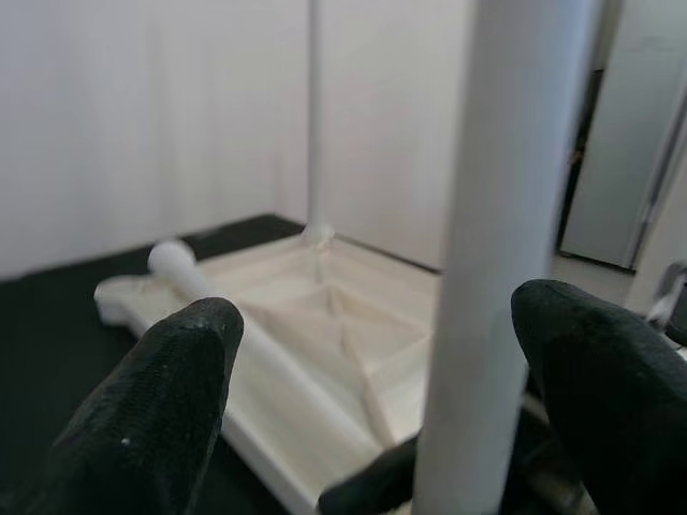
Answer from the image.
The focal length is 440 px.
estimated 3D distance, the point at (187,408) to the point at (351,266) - 601 mm
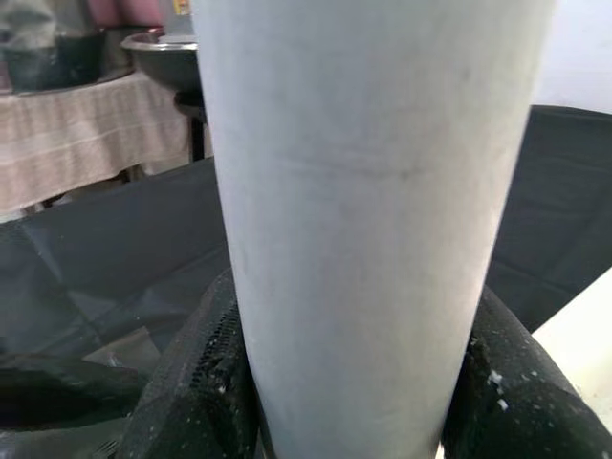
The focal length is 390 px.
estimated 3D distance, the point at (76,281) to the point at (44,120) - 646 mm
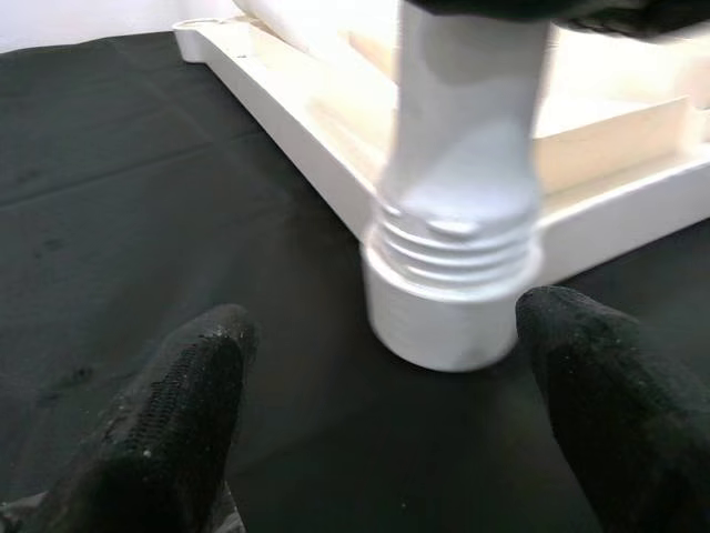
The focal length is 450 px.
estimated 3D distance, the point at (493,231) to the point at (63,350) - 174 mm
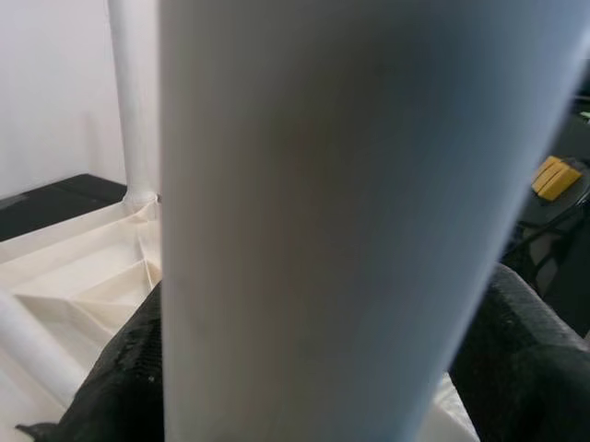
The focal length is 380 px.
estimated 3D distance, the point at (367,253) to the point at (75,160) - 853 mm
